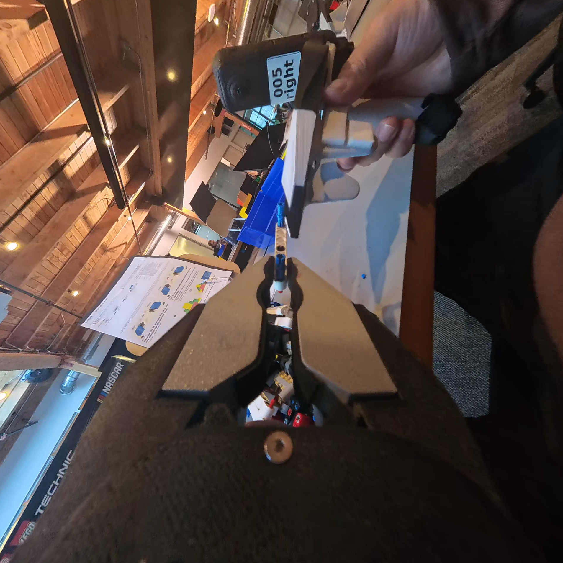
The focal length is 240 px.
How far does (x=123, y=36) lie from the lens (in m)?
3.536

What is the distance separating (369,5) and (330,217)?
1.275ft

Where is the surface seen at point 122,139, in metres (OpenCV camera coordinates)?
(-3.136, -2.793, 4.712)

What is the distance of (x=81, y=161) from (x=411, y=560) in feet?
18.332

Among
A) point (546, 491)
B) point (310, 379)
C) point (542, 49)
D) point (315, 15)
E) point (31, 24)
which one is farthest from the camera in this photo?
point (31, 24)

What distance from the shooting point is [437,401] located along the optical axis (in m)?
0.062

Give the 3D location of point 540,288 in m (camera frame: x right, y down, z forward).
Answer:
(0.137, 0.004, 0.125)

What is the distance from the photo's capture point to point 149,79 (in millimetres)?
4010

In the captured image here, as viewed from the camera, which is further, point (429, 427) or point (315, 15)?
point (315, 15)

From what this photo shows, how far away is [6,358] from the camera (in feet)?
11.556

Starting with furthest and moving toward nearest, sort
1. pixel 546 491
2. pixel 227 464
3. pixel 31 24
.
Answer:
pixel 31 24 → pixel 546 491 → pixel 227 464

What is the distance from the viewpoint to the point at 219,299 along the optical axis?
0.097m

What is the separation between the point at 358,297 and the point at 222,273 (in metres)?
0.586

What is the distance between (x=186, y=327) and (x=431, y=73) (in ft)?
0.823

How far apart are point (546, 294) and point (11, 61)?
432.9 cm

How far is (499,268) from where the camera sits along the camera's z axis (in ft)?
0.692

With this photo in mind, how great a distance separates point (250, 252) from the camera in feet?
7.989

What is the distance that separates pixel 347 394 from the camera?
0.209 feet

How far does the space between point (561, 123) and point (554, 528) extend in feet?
0.993

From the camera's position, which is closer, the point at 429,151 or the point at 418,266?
the point at 418,266

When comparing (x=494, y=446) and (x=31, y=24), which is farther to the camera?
(x=31, y=24)

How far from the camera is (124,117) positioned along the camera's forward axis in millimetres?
4527

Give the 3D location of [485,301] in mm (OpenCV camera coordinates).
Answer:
(194, 20, 225)
